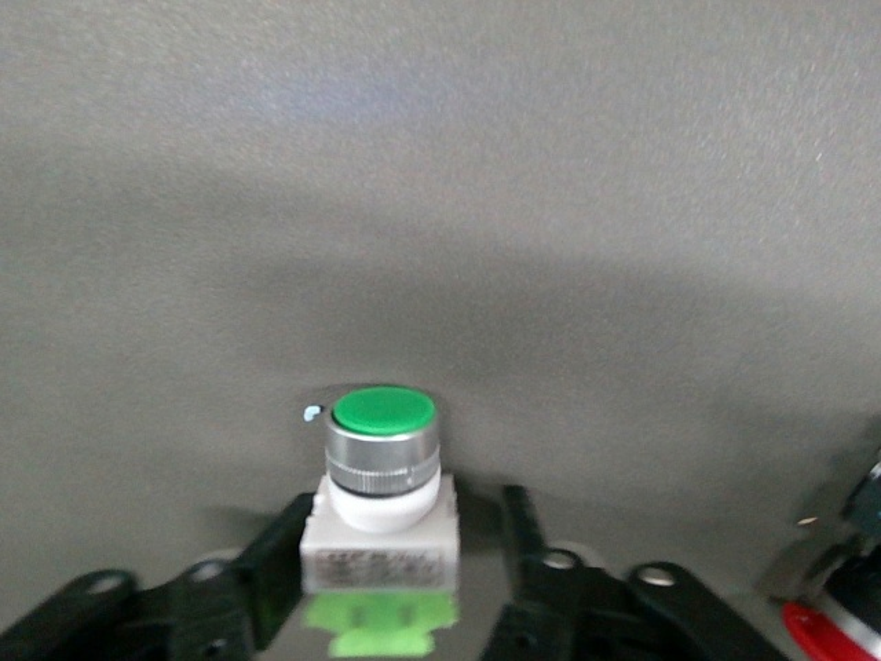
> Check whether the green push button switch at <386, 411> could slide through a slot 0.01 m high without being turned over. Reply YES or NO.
NO
